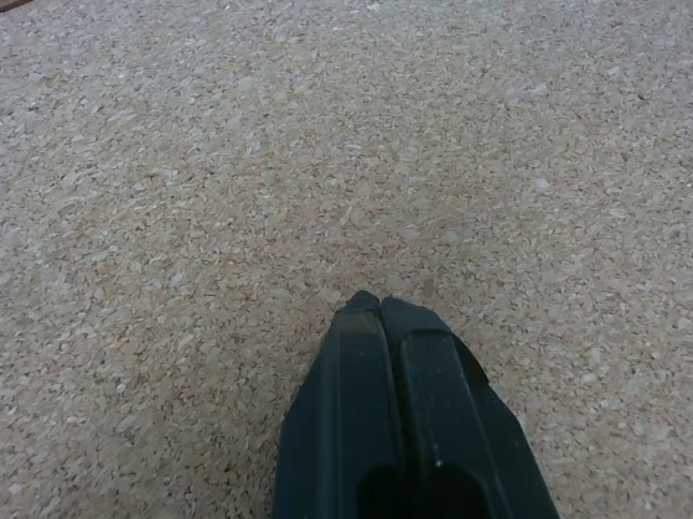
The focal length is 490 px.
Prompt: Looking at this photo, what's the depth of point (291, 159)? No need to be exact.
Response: ~0.13 metres

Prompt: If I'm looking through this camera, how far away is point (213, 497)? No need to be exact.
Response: ~0.09 metres

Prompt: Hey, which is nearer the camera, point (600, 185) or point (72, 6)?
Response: Point (600, 185)

